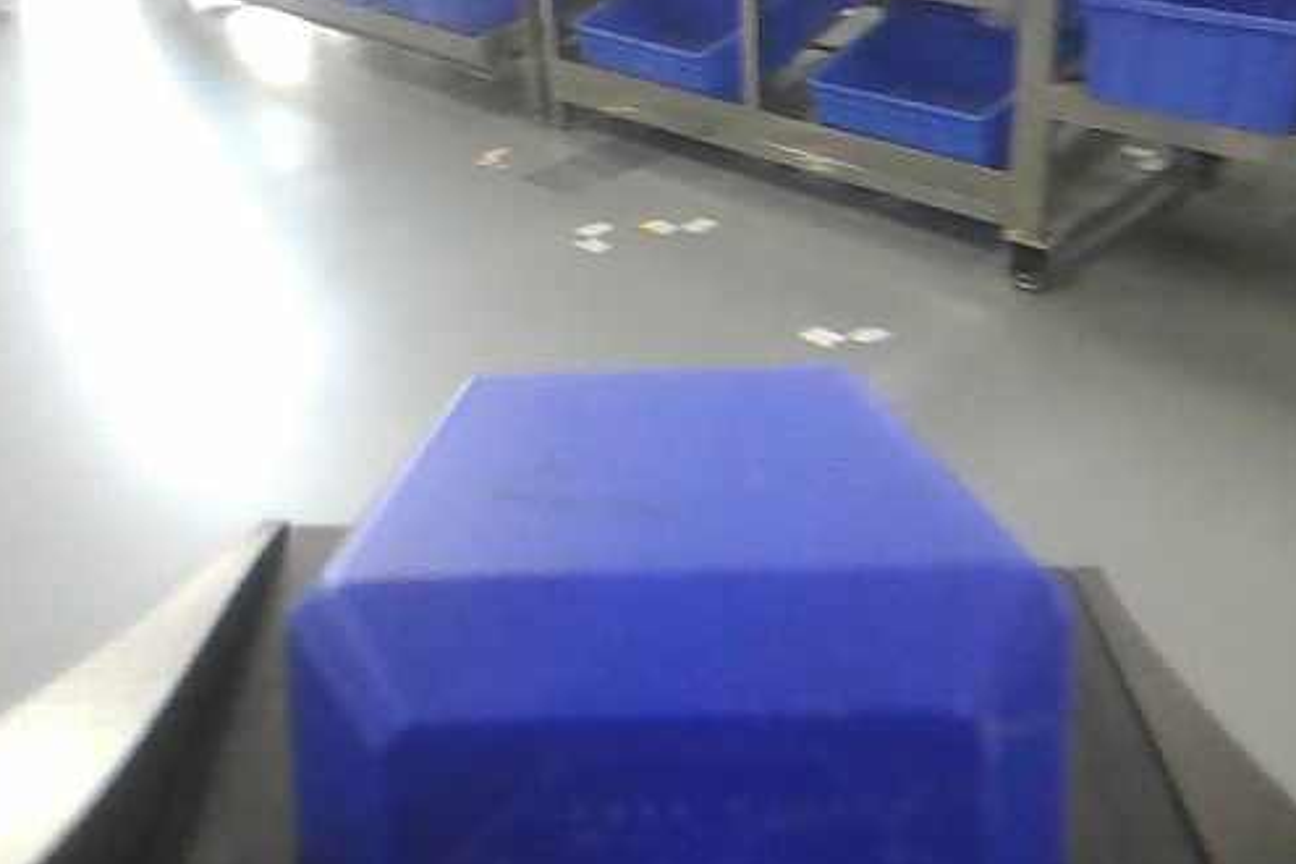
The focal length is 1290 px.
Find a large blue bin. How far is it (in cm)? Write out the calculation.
Pixel: (684, 684)
Edge pixels: (294, 706), (1066, 706)
Apparent span = 1066 - 294 = 772 px
Physical span ≈ 4.5 cm
Depth = focal length × physical span / apparent span = 1290 × 4.5 / 772 = 7.5 cm
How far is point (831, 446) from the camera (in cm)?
10.0
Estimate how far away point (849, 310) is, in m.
2.289
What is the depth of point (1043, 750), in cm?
7.2
